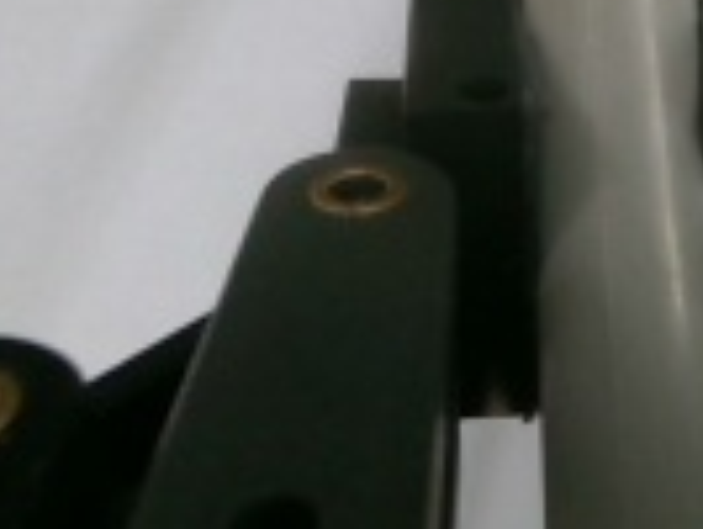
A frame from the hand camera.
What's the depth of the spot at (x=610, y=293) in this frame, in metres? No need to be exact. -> It's roughly 0.09 metres from the lens.
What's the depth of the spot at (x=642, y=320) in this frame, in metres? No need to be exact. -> It's roughly 0.09 metres from the lens.
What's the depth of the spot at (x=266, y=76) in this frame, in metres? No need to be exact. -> It's roughly 0.33 metres from the lens.
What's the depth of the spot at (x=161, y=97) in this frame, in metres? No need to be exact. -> It's roughly 0.33 metres from the lens.
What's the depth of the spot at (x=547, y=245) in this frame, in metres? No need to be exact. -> It's roughly 0.09 metres from the lens.
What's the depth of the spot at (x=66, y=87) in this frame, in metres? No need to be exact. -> It's roughly 0.32 metres from the lens.
